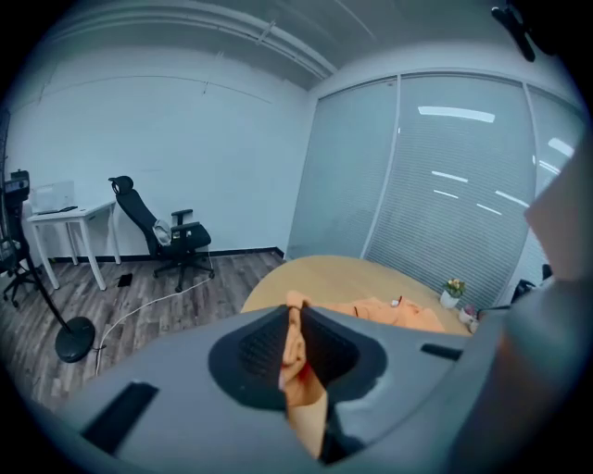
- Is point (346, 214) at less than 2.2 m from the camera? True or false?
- True
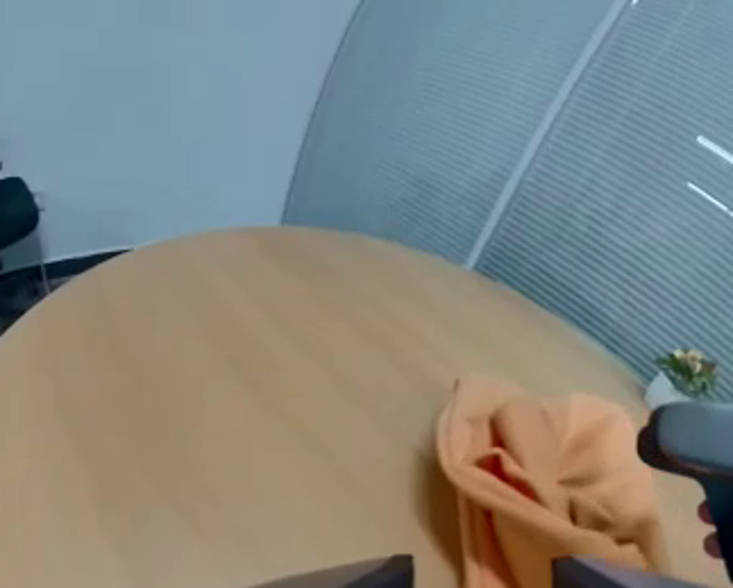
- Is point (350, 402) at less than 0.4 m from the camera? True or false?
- True
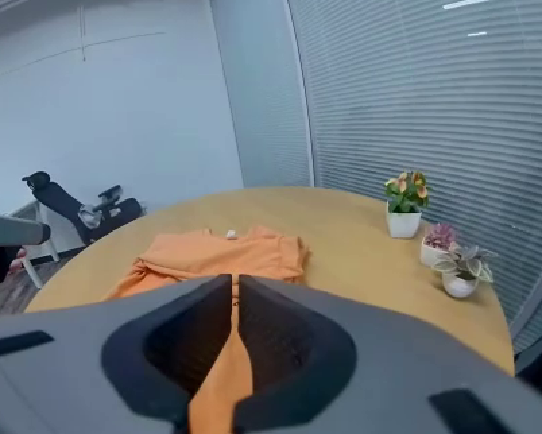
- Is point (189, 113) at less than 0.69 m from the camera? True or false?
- False
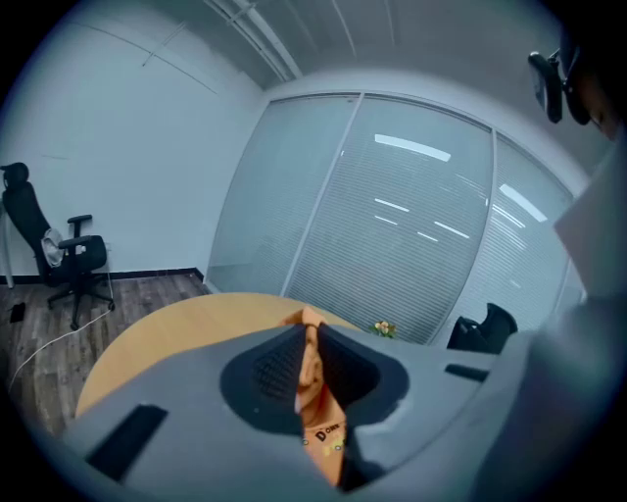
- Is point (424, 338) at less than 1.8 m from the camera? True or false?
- True
